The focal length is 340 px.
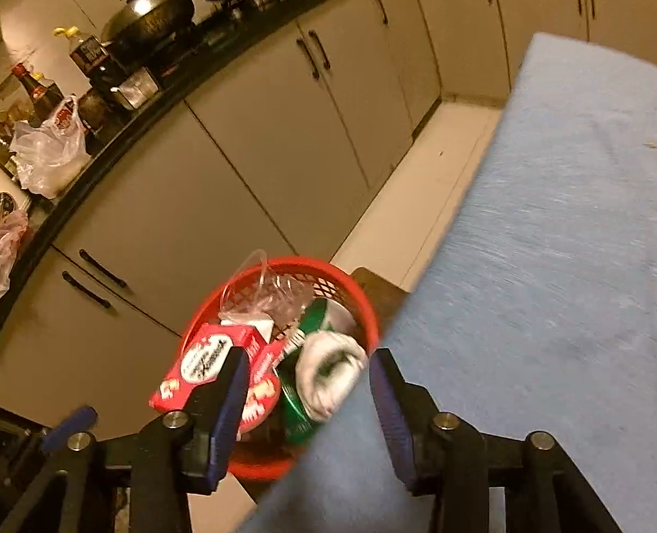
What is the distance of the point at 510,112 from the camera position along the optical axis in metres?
0.247

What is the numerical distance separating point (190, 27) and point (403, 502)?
3.529ft

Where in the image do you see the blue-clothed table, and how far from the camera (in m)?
[586,247], 0.160 m

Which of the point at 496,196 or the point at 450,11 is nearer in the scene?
the point at 496,196

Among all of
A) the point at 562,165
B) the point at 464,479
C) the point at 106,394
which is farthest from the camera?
the point at 106,394

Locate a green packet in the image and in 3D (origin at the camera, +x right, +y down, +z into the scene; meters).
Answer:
[320, 318], at (-0.007, 0.046, 0.291)

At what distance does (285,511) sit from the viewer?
13.8 centimetres

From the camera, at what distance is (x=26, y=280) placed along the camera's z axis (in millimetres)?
428

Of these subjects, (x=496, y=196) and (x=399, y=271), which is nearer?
(x=496, y=196)

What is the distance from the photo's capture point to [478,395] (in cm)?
14.4

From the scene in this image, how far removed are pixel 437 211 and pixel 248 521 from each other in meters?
1.137

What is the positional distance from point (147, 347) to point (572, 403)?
800 mm

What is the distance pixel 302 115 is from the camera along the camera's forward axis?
0.837 meters

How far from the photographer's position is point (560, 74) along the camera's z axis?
256 mm

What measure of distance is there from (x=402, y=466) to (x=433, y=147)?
1.446 meters

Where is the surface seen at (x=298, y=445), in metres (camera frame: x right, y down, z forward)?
(-0.022, 0.142, 0.237)

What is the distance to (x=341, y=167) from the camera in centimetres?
104.1

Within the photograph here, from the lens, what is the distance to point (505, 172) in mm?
213

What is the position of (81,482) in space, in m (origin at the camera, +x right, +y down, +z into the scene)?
(-0.054, 0.048, 0.047)
